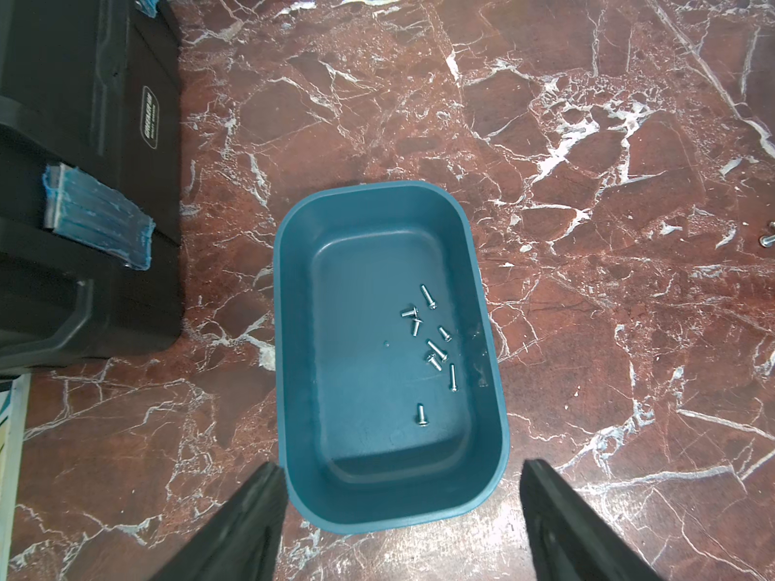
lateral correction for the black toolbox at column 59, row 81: left
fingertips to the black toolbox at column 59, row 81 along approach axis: 19 cm
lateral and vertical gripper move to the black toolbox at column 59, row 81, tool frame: left: 23 cm, then up: 11 cm
